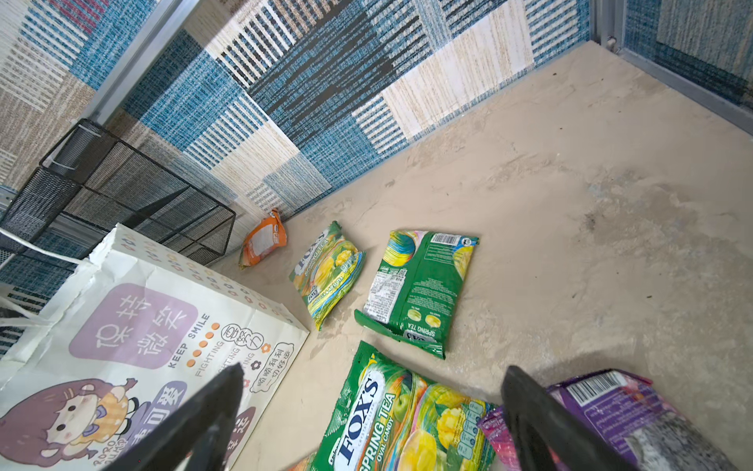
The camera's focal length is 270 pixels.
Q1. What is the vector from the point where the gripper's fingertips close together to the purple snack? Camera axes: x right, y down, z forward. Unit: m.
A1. (0.169, 0.058, 0.090)

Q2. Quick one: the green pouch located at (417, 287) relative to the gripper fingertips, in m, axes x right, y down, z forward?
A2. (0.057, 0.013, 0.238)

